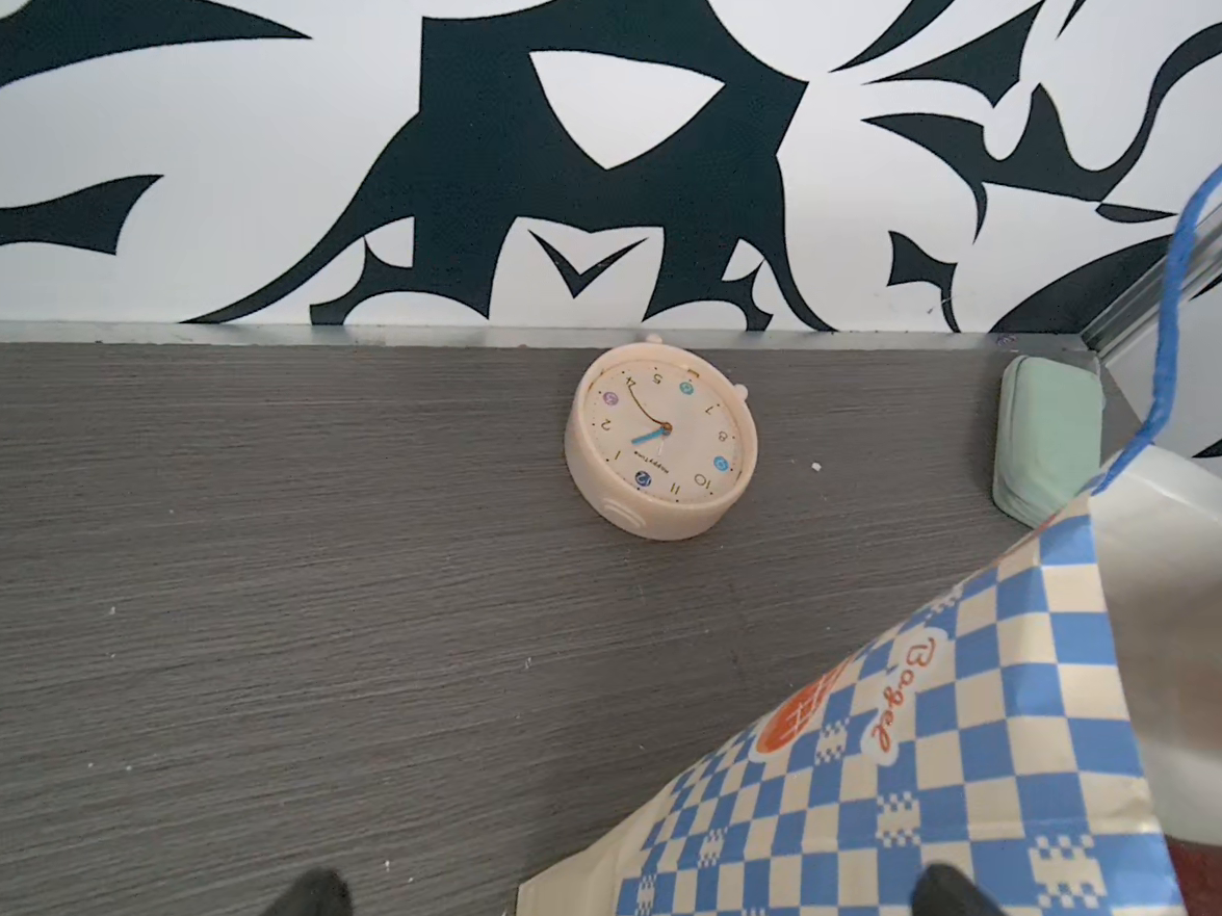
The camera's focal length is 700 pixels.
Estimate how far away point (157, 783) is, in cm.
30.9
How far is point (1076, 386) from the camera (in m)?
0.600
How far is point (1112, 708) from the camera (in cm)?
14.7
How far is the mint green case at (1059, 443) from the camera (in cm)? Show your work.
Physical span: about 8.3 cm
Opposite edges: (997, 438), (1099, 447)
Span in pixels = sqrt((1099 - 997)^2 + (447 - 438)^2) = 102 px
Distance from the camera = focal length * physical span / span in pixels = 700 * 8.3 / 102 = 57.0 cm
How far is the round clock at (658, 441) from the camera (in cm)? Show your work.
Physical span: about 12.3 cm
Opposite edges: (573, 399), (746, 485)
Span in pixels = sqrt((746 - 573)^2 + (485 - 399)^2) = 193 px
Distance from the camera = focal length * physical span / span in pixels = 700 * 12.3 / 193 = 44.6 cm
